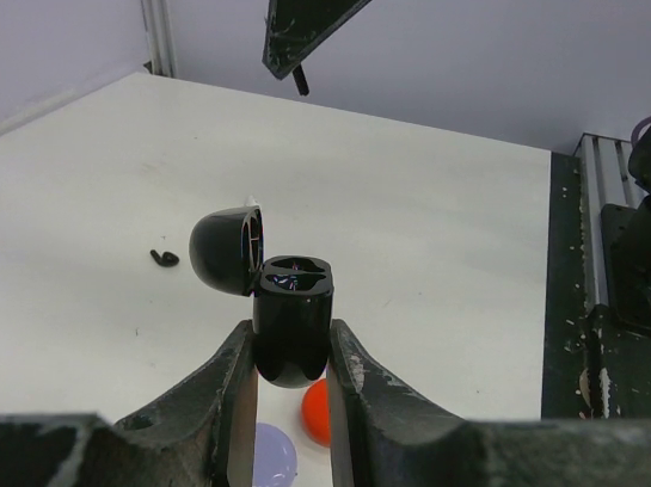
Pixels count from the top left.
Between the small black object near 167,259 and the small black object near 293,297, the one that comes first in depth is the small black object near 293,297.
